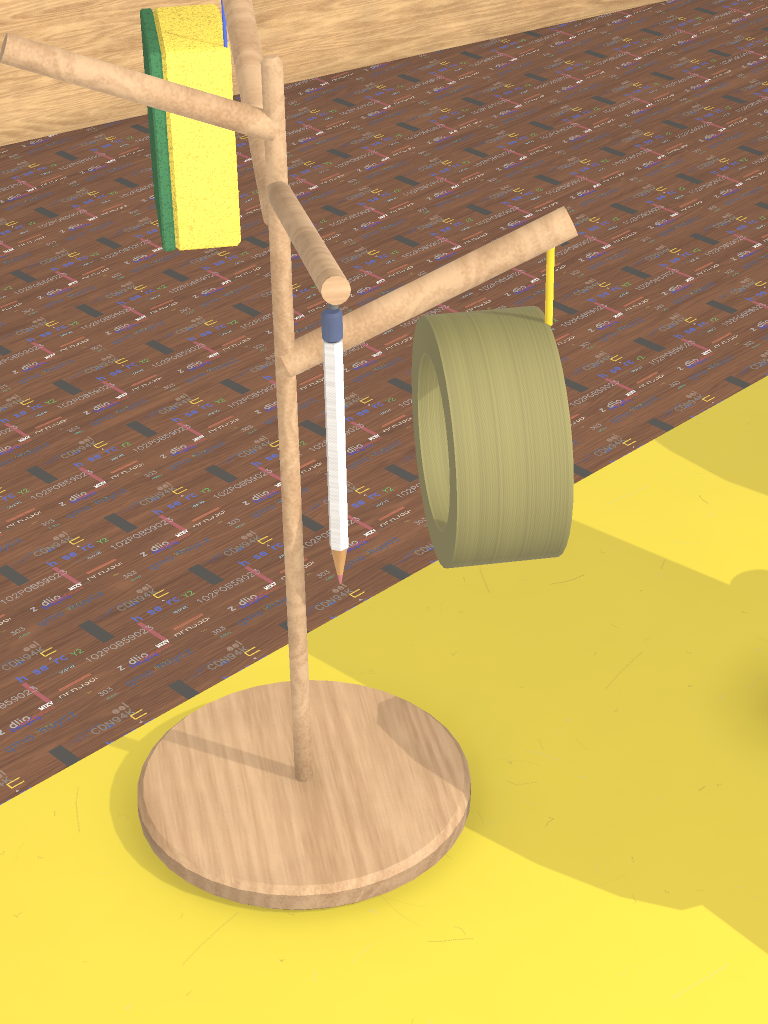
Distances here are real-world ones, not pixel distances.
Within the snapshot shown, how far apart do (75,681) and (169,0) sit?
1745 millimetres

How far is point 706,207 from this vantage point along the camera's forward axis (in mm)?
3506

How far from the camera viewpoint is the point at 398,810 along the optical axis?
0.968 m

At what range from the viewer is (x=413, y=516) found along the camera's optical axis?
2.727 meters

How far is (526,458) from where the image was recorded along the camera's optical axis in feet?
2.829

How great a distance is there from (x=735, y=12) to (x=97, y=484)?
6.793ft

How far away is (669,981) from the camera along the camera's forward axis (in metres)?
0.895

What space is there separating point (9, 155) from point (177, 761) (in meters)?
2.884

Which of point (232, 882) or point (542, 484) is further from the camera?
point (232, 882)

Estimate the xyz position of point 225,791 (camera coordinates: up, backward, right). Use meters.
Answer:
(-0.127, -0.981, -0.072)

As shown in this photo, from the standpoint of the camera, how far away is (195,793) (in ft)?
3.216

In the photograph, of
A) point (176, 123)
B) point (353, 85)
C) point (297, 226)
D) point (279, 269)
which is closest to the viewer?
point (297, 226)

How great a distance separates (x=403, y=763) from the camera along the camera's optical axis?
99.6 centimetres

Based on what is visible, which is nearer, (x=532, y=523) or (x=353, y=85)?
(x=532, y=523)

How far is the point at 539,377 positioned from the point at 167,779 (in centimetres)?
27.0

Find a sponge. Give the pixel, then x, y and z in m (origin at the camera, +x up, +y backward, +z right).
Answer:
(188,144), at (0.171, -1.002, -0.091)

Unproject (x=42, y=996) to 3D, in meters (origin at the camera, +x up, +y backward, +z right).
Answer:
(-0.201, -0.893, -0.142)

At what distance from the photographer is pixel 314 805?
972 mm
